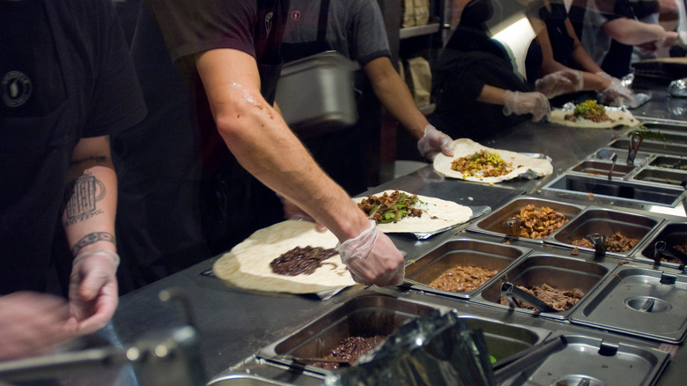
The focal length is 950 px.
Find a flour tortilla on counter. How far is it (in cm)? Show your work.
Pixel: (272, 247)
Opposite edges: (217, 261), (346, 268)
Size in the image = √((346 − 217)² + (268 − 261)²) = 129 px
Physical size ≈ 25.2 cm
Depth = focal length × physical size / size in the image = 950 × 25.2 / 129 = 185.6 cm
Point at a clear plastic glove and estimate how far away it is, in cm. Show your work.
Pixel: (93, 289)
Opposite edges: (88, 333), (98, 248)
Size in the image = √((98 − 88)² + (333 − 248)²) = 86 px
Physical size ≈ 14.4 cm
Depth = focal length × physical size / size in the image = 950 × 14.4 / 86 = 159.1 cm
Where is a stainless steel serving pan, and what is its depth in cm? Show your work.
Pixel: (548, 276)
Opposite edges: (472, 299), (611, 269)
Size in the image = √((611 − 472)² + (299 − 269)²) = 142 px
Physical size ≈ 27.4 cm
Depth = focal length × physical size / size in the image = 950 × 27.4 / 142 = 183.3 cm
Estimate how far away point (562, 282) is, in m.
1.831
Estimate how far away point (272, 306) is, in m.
1.666
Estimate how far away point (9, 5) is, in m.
1.573
